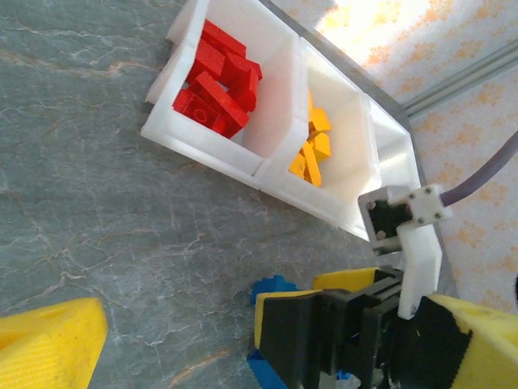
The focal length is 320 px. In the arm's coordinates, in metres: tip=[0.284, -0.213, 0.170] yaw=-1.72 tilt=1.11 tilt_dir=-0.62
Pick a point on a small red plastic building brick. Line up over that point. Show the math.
Small red plastic building brick: at (213, 34)
Spot straight below the gripper: (93, 338)
Gap right in the picture ≈ 0.043 m
Gap up in the picture ≈ 0.288 m
Picture right, in the arm's axes = (cos(yaw), sin(yaw)) = (cos(-1.72), sin(-1.72)) = (-0.149, -0.989)
Picture up, in the arm's axes = (-sin(yaw), cos(yaw)) = (0.989, -0.149)
Move = gap right × picture right + gap up × picture up = 0.043 × (-0.149, -0.989) + 0.288 × (0.989, -0.149) = (0.278, -0.085) m
Goal = tip + move = (0.284, -0.213) + (0.278, -0.085) = (0.562, -0.298) m
Length of the move = √(0.278² + (-0.085)²) = 0.291 m
Lined up before moving (within 0.02 m)? 0.291 ≥ 0.02, so no
